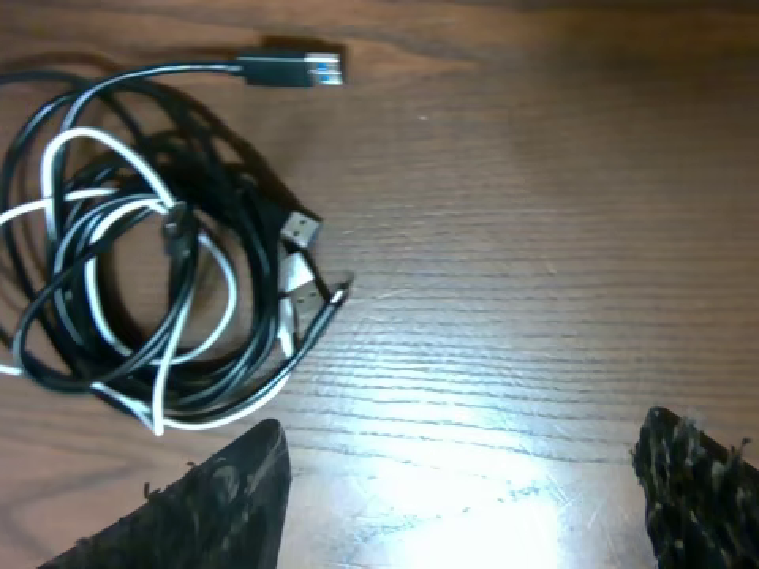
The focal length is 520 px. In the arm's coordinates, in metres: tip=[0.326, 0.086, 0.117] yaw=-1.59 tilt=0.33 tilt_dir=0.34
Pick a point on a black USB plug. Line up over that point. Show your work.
Black USB plug: pixel (271, 68)
Spot straight below the gripper: (488, 327)
Gap right in the picture ≈ -0.089 m
Gap up in the picture ≈ 0.107 m
Picture right, in the arm's axes = (cos(yaw), sin(yaw)) = (cos(-1.59), sin(-1.59)) = (-0.019, -1.000)
Picture up, in the arm's axes = (-sin(yaw), cos(yaw)) = (1.000, -0.019)
Move = gap right × picture right + gap up × picture up = -0.089 × (-0.019, -1.000) + 0.107 × (1.000, -0.019) = (0.109, 0.087) m
Target = tip + move = (0.326, 0.086) + (0.109, 0.087) = (0.435, 0.173) m
Distance to move = √(0.109² + 0.087²) = 0.139 m
Already lined up (within 0.02 m)? 0.139 ≥ 0.02, so no
